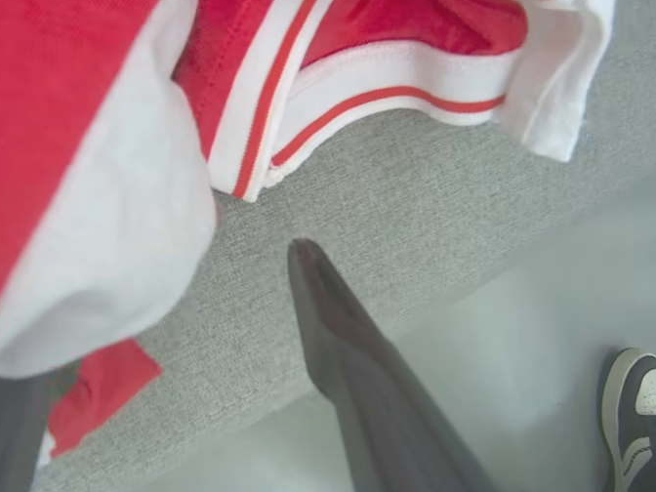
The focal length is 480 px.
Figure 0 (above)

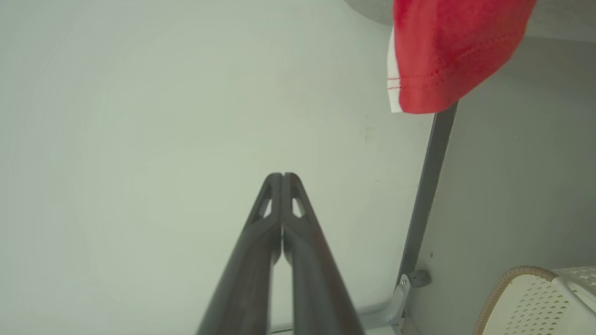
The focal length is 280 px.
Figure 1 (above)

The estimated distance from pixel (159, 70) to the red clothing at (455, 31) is five hundred eighteen millimetres.
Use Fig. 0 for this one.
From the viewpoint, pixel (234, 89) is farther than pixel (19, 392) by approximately sixty-five millimetres.
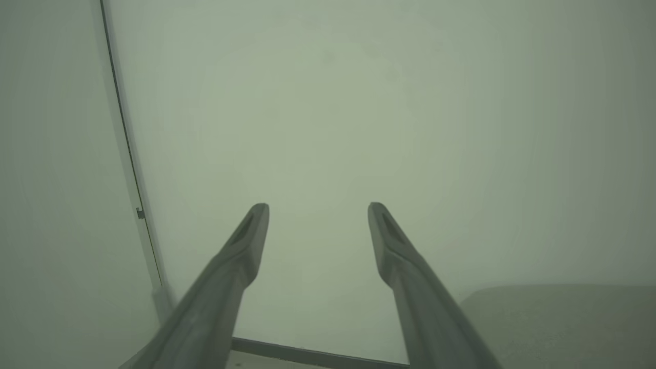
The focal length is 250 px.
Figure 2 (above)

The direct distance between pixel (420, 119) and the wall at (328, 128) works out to one hundred ninety-eight millimetres.
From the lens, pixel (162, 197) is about seven hundred eighty-two millimetres away.
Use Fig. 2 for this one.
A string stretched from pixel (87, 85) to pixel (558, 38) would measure one thousand ninety-five millimetres.
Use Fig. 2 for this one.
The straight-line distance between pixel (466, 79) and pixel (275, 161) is four hundred fifty-one millimetres.
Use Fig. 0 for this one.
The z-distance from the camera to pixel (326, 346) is eighty-five millimetres.
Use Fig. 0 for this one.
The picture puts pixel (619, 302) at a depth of eight hundred four millimetres.
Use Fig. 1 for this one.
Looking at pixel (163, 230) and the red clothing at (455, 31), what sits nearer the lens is the red clothing at (455, 31).
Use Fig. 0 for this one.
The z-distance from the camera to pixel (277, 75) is one hundred thirty-six millimetres.
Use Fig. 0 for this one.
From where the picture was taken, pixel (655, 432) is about seven hundred forty-one millimetres away.
